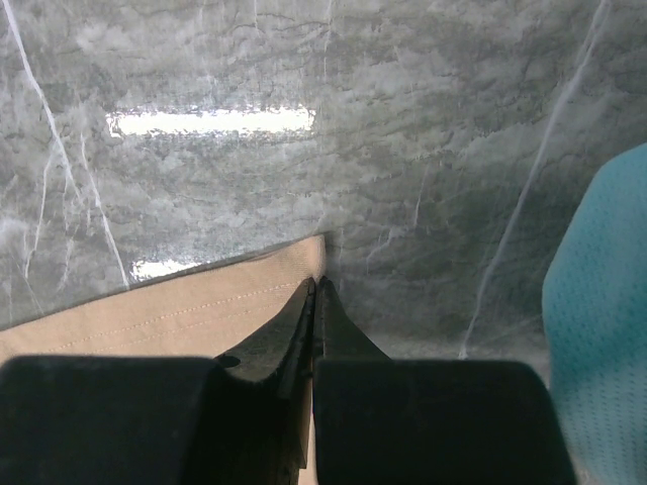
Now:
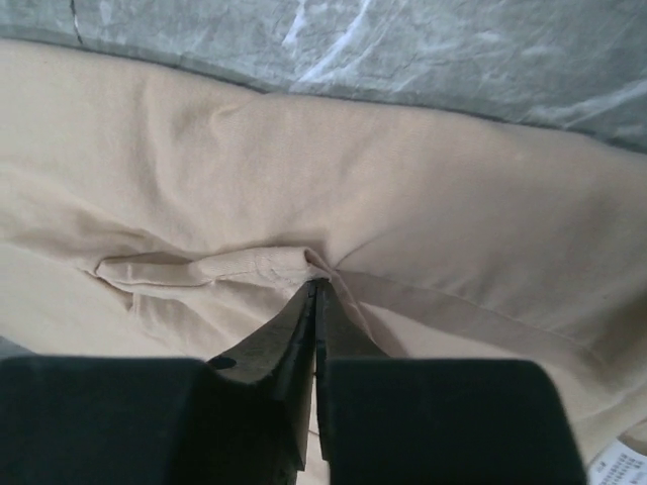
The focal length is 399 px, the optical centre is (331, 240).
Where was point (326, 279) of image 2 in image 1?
moved
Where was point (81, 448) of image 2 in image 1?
on the gripper
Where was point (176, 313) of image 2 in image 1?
out of view
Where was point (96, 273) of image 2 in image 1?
out of view
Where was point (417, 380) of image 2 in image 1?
on the gripper
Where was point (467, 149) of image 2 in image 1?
out of view
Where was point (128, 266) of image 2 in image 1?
out of view
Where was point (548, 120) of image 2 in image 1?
out of view
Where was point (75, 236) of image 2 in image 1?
out of view
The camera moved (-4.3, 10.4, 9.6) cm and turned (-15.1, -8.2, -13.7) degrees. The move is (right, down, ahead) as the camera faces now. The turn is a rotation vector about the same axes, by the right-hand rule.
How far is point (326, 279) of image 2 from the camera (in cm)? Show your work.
Match in image 1: it moved, so can't triangulate
Depth by eye ≈ 14.6 cm
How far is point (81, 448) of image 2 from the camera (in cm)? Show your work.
Match in image 1: it moves with the camera, so can't triangulate
Depth by eye ≈ 3.0 cm
